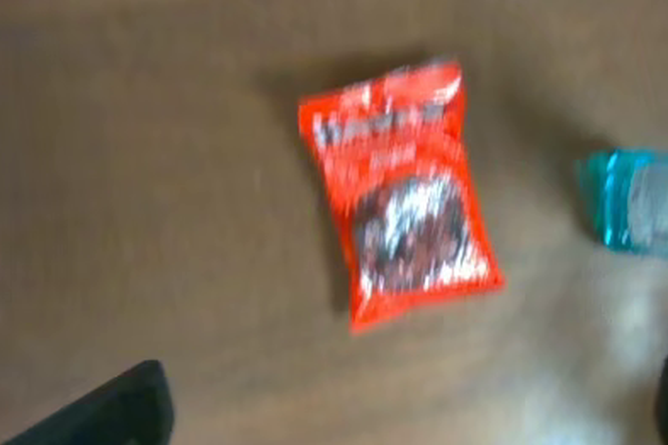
- Which side would I find the packet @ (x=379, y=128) on relative to my fingers, left or right?
= left
- What's the forward offset of the packet from the fingertips along the tool axis? Measure in mm.
= 271
